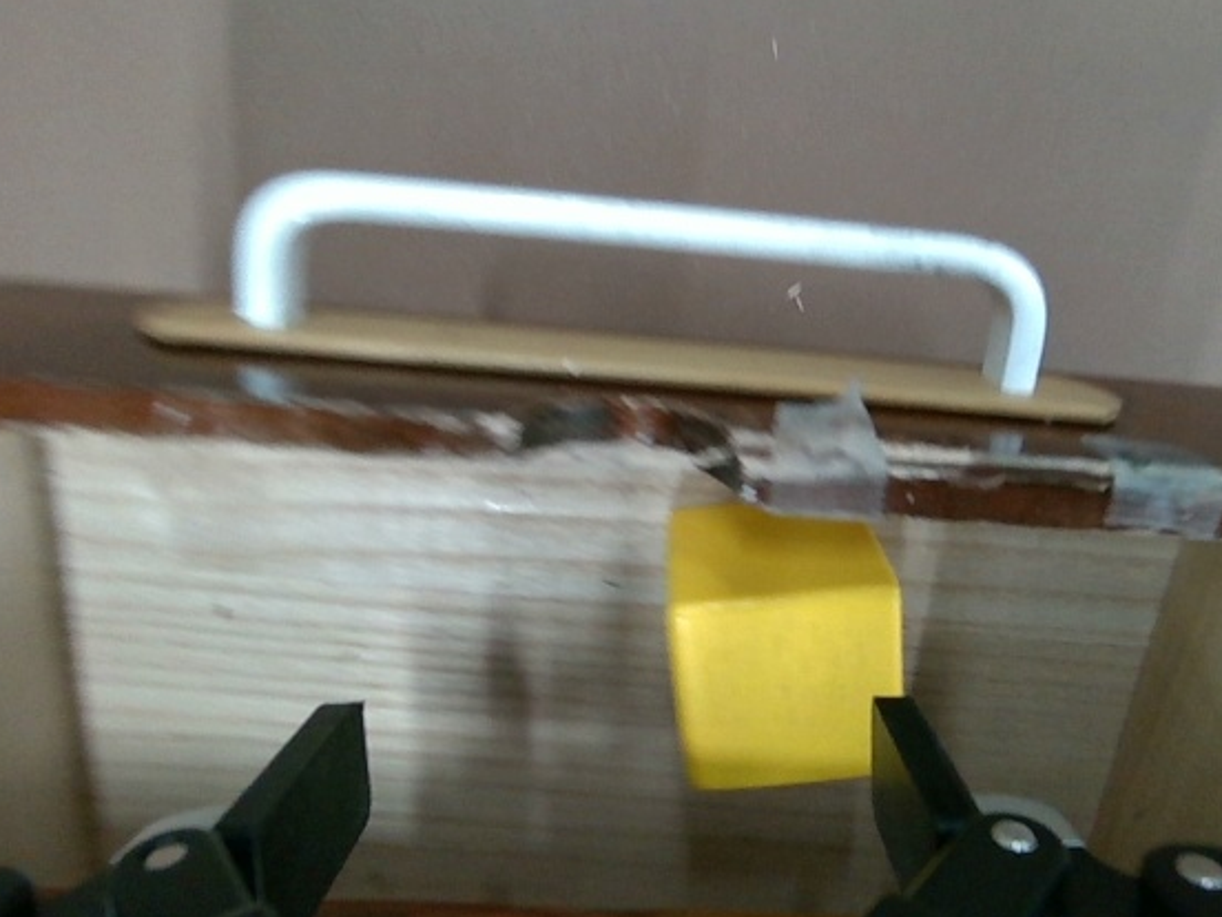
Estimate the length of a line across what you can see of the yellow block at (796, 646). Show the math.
Actual span ≈ 4.6 cm
Opposite edges: (669, 646), (904, 646)
Span in the image = 904 - 669 = 235 px
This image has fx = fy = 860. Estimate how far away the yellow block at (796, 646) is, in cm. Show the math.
Distance = focal length · actual span / span in the image = 860 · 4.6 / 235 = 16.8 cm
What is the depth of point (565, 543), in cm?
22.2
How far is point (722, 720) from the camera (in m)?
0.170
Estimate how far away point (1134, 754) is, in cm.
23.9
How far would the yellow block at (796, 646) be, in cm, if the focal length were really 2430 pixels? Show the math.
Distance = focal length · actual span / span in the image = 2430 · 4.6 / 235 = 47.6 cm
